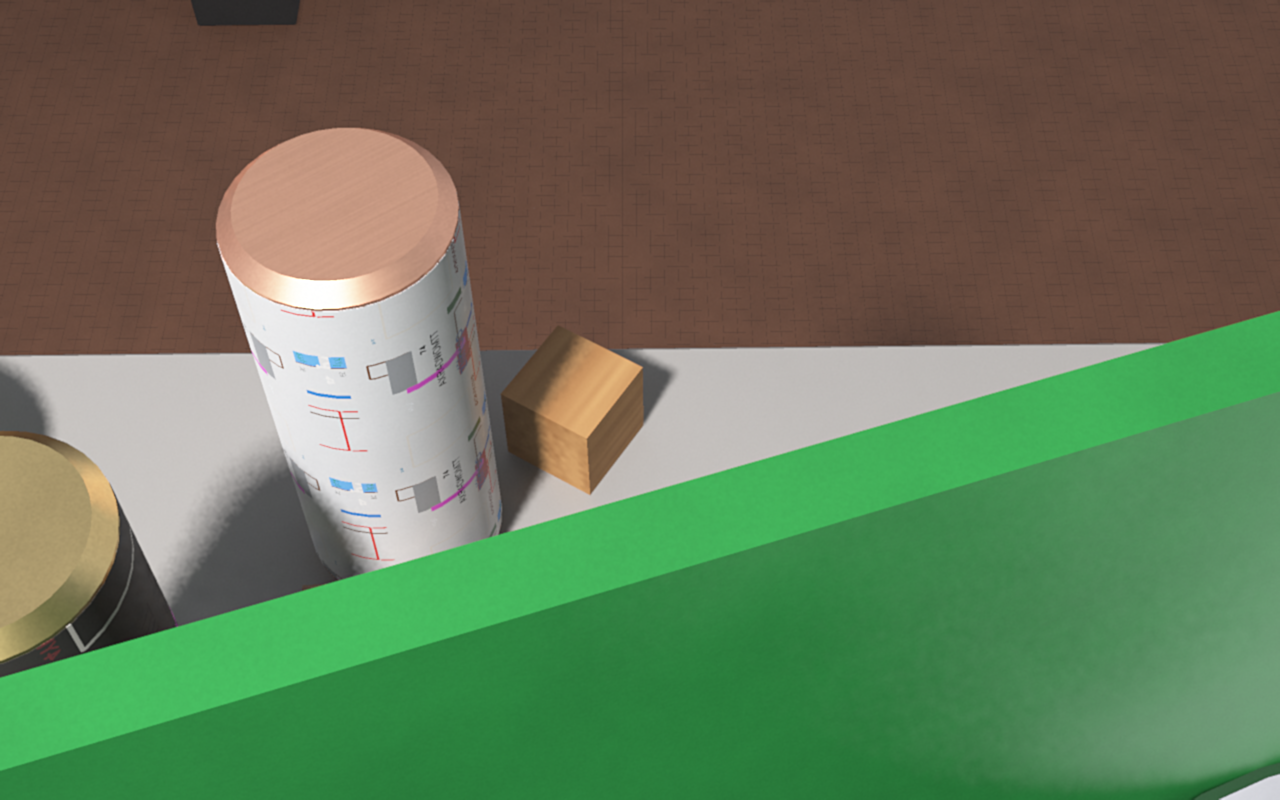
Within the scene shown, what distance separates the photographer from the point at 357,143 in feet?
1.244

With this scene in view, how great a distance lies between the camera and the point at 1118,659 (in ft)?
0.953

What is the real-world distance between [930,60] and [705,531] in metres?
1.646

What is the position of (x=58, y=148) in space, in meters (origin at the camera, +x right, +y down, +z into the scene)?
(-0.593, -0.256, 1.730)

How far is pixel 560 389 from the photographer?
1.541 feet

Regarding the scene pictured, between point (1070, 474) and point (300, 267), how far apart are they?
187 millimetres

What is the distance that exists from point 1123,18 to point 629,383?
1511mm

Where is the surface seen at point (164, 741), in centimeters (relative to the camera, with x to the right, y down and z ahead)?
(-5.8, 4.2, 20.7)

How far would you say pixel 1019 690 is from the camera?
11.29 inches

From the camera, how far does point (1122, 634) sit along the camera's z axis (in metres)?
0.282

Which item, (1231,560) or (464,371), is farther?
(464,371)

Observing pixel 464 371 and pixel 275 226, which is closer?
pixel 275 226

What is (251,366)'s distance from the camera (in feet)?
1.677

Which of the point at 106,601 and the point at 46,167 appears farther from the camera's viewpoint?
the point at 46,167

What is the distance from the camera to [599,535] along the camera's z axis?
0.716ft

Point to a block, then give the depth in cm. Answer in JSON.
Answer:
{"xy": [573, 409], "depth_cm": 46.6}

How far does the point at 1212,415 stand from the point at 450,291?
19.1 cm

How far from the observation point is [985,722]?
0.294m
